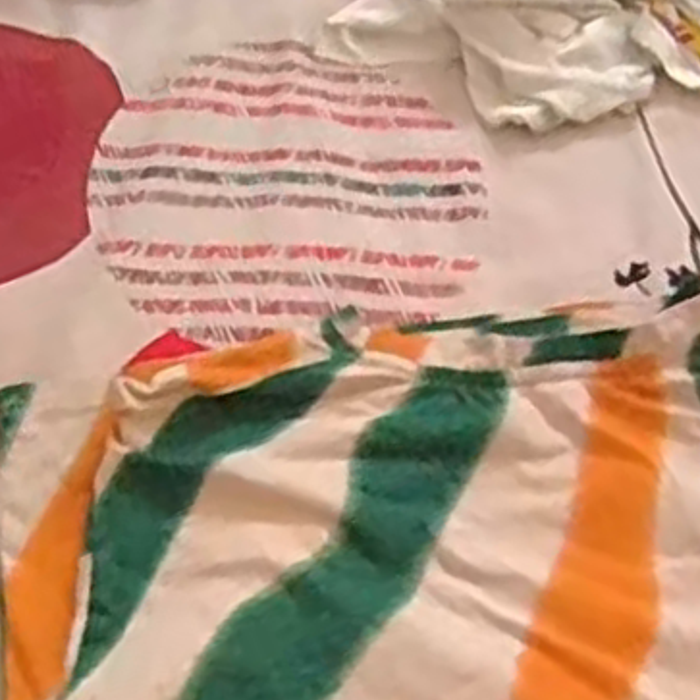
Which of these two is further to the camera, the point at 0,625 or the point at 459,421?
the point at 459,421

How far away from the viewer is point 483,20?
740 millimetres

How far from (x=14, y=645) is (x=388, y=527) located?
17.1 cm

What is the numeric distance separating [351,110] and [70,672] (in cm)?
37.2

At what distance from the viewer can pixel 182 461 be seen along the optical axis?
580 mm

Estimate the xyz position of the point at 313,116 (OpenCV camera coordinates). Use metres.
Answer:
(-0.022, -0.140, 0.731)

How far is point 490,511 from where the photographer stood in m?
0.580

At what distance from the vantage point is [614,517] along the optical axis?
0.581 metres

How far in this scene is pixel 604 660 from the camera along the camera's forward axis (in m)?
0.539

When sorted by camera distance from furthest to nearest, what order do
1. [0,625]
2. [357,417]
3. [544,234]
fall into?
1. [544,234]
2. [357,417]
3. [0,625]

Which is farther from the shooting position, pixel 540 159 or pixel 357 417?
pixel 540 159

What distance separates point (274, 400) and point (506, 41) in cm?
28.6

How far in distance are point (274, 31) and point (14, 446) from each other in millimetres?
324

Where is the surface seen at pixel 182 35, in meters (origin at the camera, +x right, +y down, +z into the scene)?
(-0.106, -0.200, 0.764)

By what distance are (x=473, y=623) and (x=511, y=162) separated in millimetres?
282

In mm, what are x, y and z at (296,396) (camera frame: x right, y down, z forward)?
(-26, 22, 602)

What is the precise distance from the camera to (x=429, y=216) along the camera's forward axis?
69.1 centimetres

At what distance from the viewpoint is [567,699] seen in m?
0.527

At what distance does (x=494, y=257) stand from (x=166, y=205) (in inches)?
7.24

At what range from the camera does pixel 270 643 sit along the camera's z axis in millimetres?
525

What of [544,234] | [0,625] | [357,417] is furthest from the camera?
[544,234]

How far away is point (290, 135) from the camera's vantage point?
2.346 feet

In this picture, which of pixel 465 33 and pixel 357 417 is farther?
pixel 465 33
